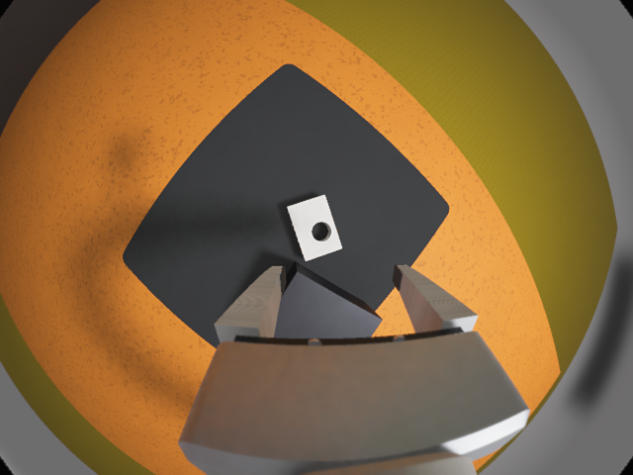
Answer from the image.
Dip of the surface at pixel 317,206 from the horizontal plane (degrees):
0
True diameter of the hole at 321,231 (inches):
0.9
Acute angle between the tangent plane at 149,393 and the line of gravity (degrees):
90
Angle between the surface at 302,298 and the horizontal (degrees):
0
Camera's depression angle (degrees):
82
